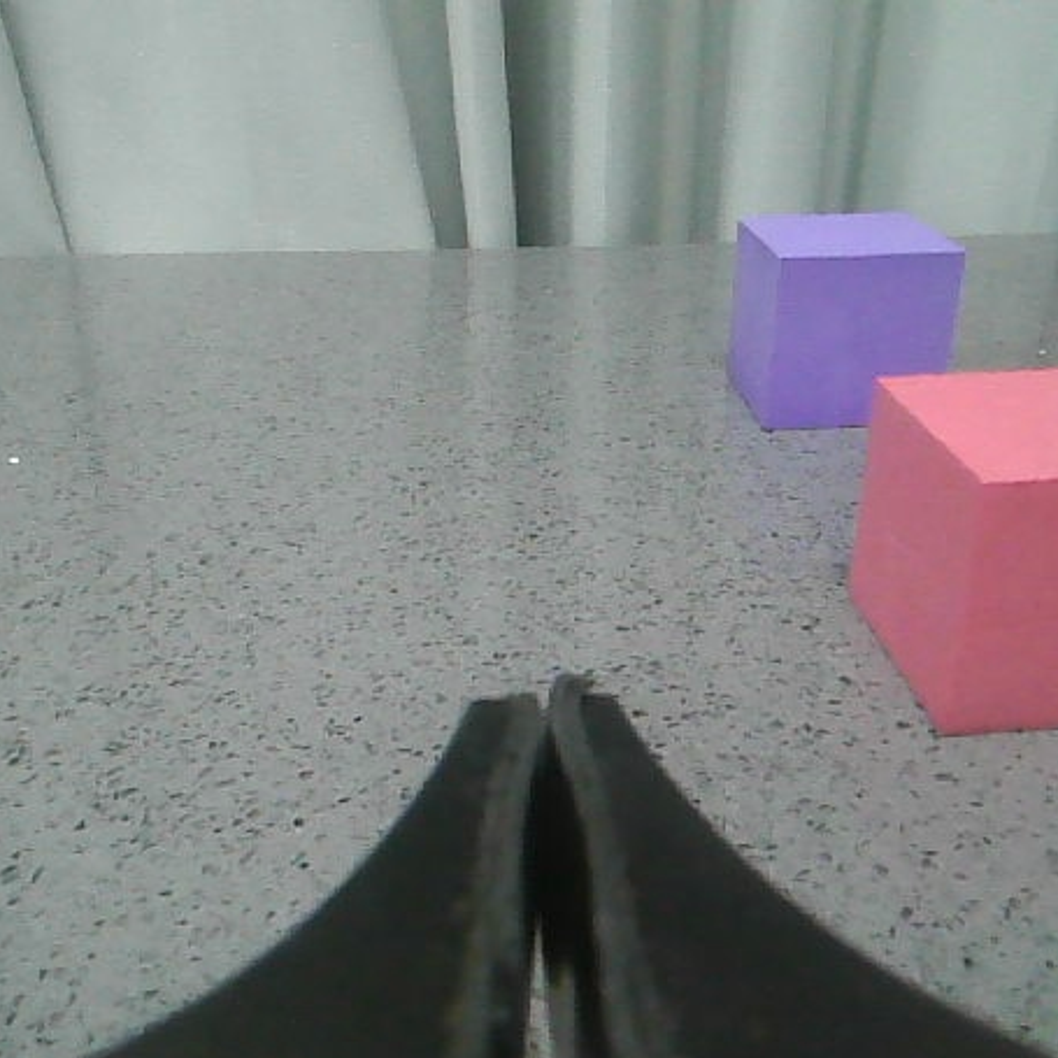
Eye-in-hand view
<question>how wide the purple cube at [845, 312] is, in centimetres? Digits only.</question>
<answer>8.0</answer>
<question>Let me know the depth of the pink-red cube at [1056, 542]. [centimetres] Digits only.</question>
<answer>22.2</answer>
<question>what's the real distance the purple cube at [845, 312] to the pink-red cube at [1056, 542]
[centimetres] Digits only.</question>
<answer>16.5</answer>
